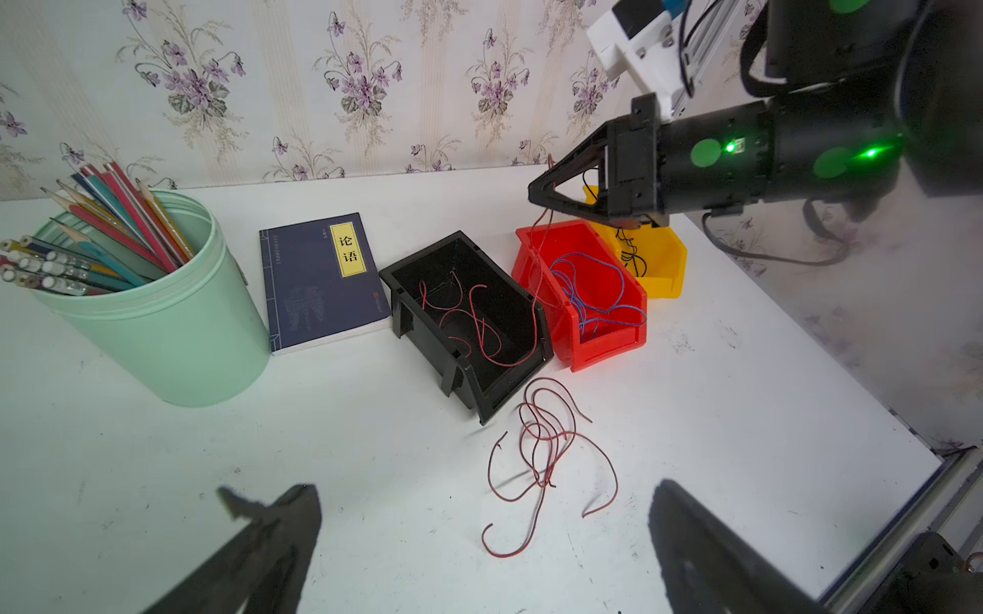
If we only count the gripper's forward direction, how far is the green cup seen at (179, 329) from the fingertips?
Options: 16 centimeters | 10 centimeters | 24 centimeters

16 centimeters

Should the hand be moved left or right to match up with the black bin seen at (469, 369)?
Options: right | left

left

Say how far the tool tip is from the dark blue book.
Options: 37 centimeters | 10 centimeters | 5 centimeters | 19 centimeters

37 centimeters

Need to know: does aligning with the green cup require a leftward move of the jaws?
Options: Yes | No

Yes

how far do the fingers have to go forward to get to the black bin
Options: 9 centimeters | 42 centimeters | 20 centimeters

20 centimeters

